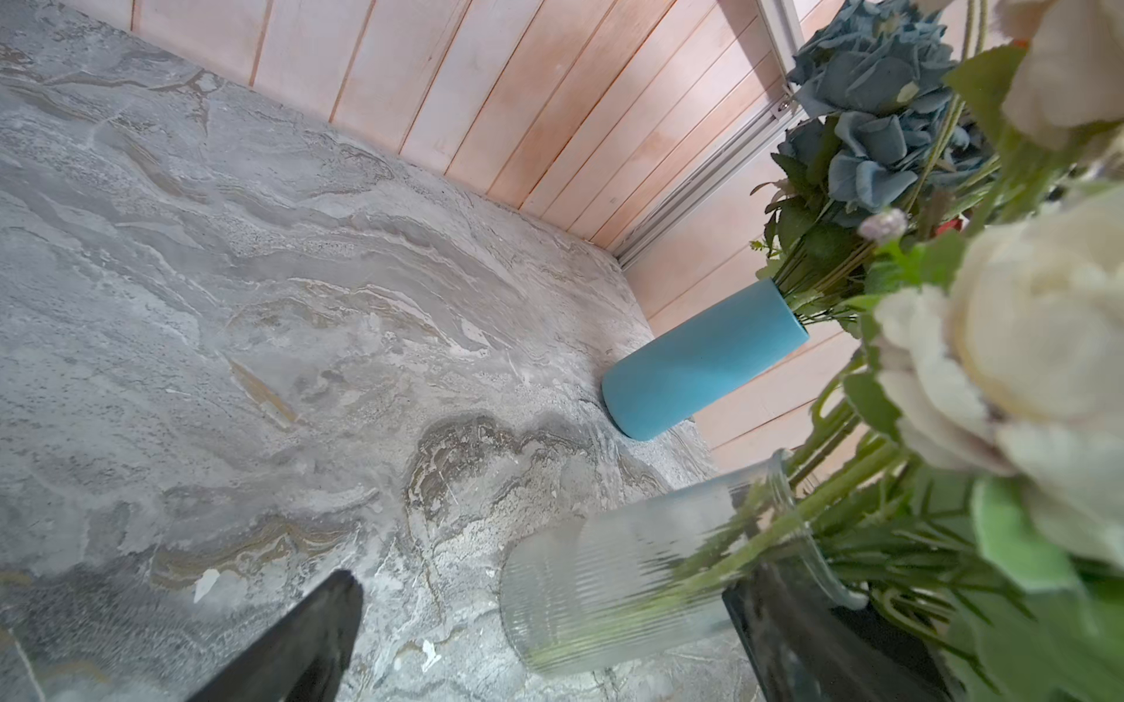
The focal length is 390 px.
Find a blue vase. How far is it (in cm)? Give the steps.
Position in the image: (727, 344)
Edge pixels: (610, 414), (789, 309)
Size in pixels = √((789 - 610)² + (414 - 309)²) = 208 px
True size ≈ 21.1 cm
Distance = focal length × true size / size in pixels = 390 × 21.1 / 208 = 39.6 cm
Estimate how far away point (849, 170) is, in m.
0.303
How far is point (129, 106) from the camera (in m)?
0.265
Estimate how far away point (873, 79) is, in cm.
28.1
